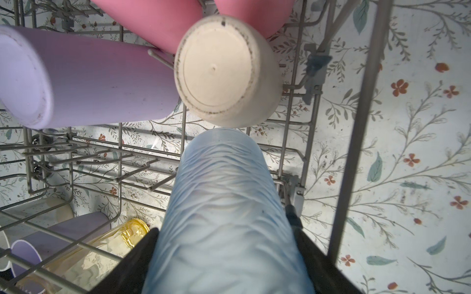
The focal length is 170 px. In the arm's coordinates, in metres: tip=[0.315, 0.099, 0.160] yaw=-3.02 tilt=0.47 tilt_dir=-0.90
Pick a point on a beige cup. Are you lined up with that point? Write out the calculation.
Beige cup: at (228, 75)
Going straight down, the gripper lands at: (252, 172)
Error right in the picture ≈ 0.002 m
Error up in the picture ≈ 0.084 m
Picture right, in the arm's axes = (cos(yaw), sin(yaw)) = (cos(-3.02), sin(-3.02)) = (-0.993, -0.121)
Picture up, in the arm's axes = (-sin(yaw), cos(yaw)) = (0.121, -0.993)
Move = error right × picture right + error up × picture up = 0.002 × (-0.993, -0.121) + 0.084 × (0.121, -0.993) = (0.008, -0.084) m
New position = tip + move = (0.315, 0.099) + (0.008, -0.084) = (0.323, 0.015) m
Length of the move = √(0.008² + (-0.084)²) = 0.084 m
Lined up (within 0.02 m)? 0.084 ≥ 0.02, so no
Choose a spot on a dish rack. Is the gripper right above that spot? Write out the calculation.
Dish rack: at (43, 146)
Going straight down, the gripper lands at: (252, 172)
Error right in the picture ≈ -0.404 m
Error up in the picture ≈ 0.030 m
Picture right, in the arm's axes = (cos(yaw), sin(yaw)) = (cos(-3.02), sin(-3.02)) = (-0.993, -0.121)
Picture up, in the arm's axes = (-sin(yaw), cos(yaw)) = (0.121, -0.993)
Move = error right × picture right + error up × picture up = -0.404 × (-0.993, -0.121) + 0.030 × (0.121, -0.993) = (0.405, 0.019) m
New position = tip + move = (0.315, 0.099) + (0.405, 0.019) = (0.720, 0.118) m
Length of the move = √(0.405² + 0.019²) = 0.405 m
Lined up (within 0.02 m)? 0.405 ≥ 0.02, so no
